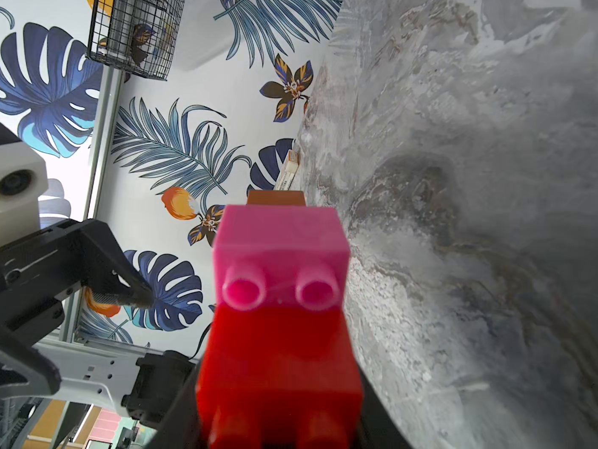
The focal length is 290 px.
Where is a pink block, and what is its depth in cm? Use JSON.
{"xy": [301, 265], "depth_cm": 6.2}
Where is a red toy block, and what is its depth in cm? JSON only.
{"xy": [279, 387], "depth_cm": 5.2}
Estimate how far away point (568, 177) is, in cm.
9.8
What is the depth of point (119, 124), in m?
0.611
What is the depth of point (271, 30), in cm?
57.6
